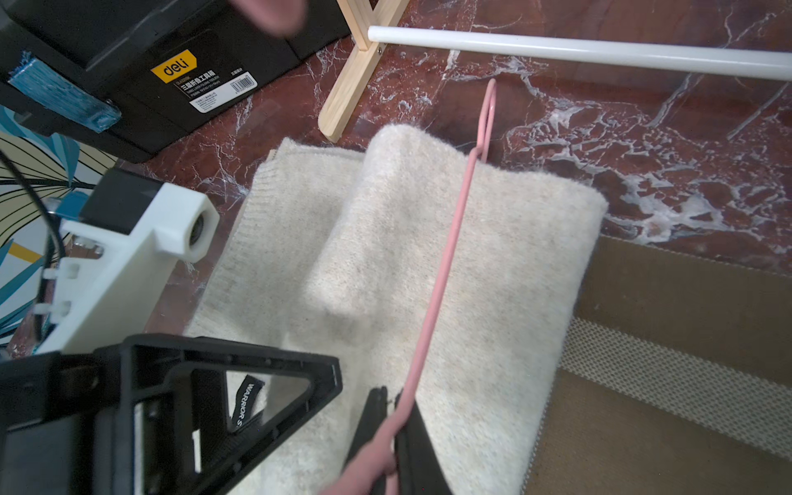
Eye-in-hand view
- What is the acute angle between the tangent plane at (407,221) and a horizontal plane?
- About 39 degrees.
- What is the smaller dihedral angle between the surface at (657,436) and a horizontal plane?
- About 3 degrees.
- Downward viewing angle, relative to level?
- About 66 degrees.
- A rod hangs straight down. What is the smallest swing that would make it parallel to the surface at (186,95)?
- About 3 degrees.
